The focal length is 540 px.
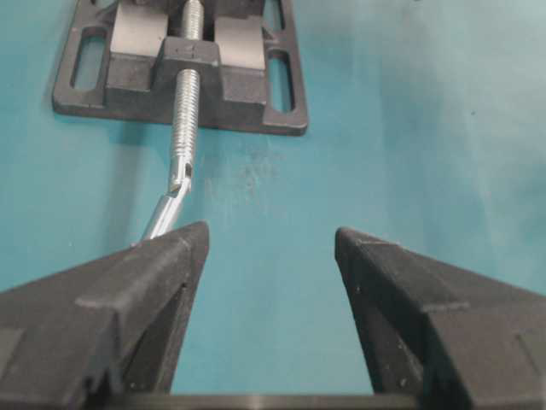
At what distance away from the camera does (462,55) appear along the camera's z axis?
43.6 centimetres

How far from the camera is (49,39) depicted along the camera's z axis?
358 mm

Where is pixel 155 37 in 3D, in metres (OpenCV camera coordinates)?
(-0.068, -0.104, 0.341)

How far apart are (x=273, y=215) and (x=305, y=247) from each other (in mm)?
26

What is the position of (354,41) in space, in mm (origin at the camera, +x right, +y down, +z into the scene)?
(70, -124, 420)

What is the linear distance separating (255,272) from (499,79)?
10.73 inches

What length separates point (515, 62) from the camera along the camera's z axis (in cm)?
44.5

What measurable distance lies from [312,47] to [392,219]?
15.5 centimetres

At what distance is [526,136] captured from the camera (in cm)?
39.4

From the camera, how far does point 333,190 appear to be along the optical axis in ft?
1.080

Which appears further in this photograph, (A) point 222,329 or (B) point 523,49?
(B) point 523,49

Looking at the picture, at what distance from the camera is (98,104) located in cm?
32.2

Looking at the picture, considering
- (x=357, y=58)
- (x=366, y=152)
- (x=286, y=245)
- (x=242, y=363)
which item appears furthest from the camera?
(x=357, y=58)

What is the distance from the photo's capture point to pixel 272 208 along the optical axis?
31.3 centimetres

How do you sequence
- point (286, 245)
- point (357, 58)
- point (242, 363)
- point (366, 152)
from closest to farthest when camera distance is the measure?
point (242, 363), point (286, 245), point (366, 152), point (357, 58)

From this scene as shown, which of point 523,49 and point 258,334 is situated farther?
point 523,49

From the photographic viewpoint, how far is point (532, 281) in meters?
0.318

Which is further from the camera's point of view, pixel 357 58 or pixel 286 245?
pixel 357 58

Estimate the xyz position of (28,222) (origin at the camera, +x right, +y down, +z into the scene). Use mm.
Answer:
(-121, 10, 279)

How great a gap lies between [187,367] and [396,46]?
0.982ft

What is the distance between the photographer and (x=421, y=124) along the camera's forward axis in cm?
37.9

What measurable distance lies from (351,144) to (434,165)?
5.7cm

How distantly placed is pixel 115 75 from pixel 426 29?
26.7cm
